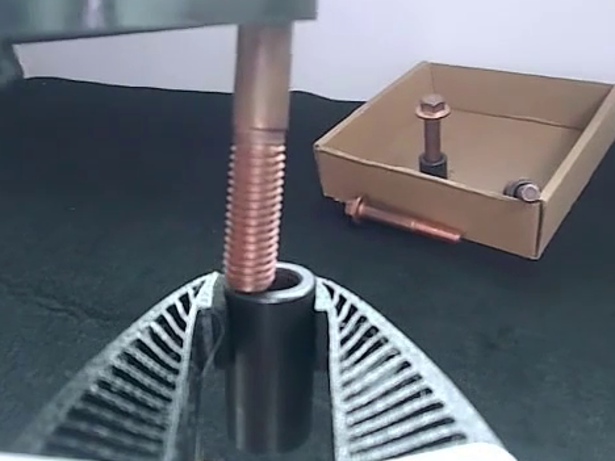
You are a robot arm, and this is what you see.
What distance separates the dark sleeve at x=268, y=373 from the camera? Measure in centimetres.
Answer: 12.7
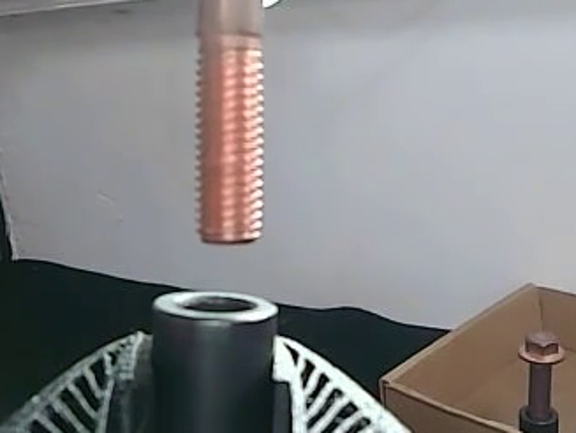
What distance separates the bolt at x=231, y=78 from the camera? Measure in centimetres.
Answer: 12.4
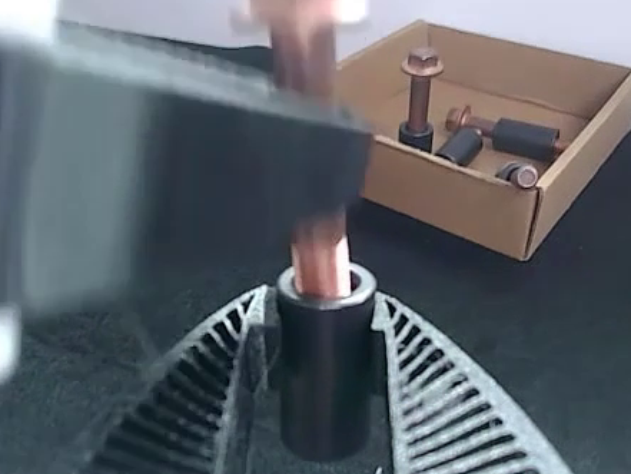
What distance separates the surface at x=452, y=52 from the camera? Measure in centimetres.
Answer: 43.1
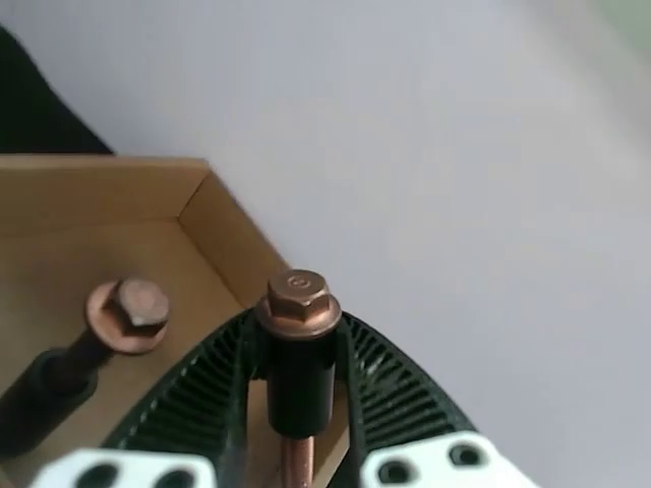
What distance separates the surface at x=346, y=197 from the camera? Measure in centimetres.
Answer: 33.6
